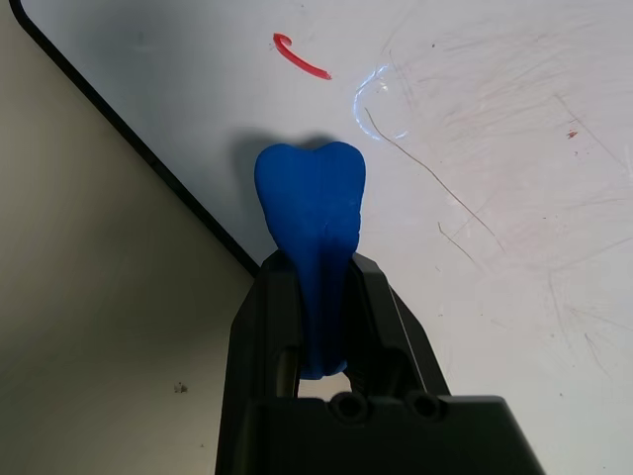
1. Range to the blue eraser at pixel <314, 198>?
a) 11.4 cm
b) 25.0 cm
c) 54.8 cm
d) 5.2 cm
a) 11.4 cm
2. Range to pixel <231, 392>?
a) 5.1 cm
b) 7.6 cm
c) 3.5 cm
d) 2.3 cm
b) 7.6 cm
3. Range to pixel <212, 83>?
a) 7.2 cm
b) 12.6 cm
b) 12.6 cm
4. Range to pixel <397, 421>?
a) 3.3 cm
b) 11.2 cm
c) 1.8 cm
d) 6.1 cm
d) 6.1 cm
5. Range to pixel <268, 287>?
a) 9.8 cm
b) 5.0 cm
a) 9.8 cm
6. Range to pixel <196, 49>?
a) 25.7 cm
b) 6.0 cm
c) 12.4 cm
c) 12.4 cm
